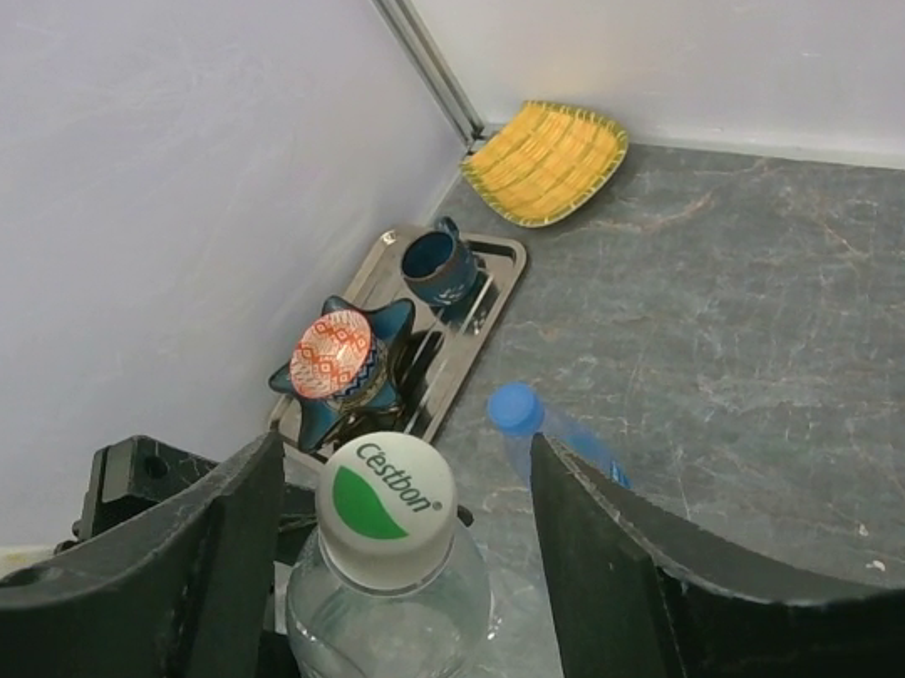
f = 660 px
Prompt: Look at the white-and-green Cestbon cap at pixel x=387, y=487. Is the blue-tinted bottle farther from the camera than that, or closer?
Response: Farther

Prompt: Is the white-and-green Cestbon cap at pixel x=387, y=487 more than 1 centimetre wide?
Response: Yep

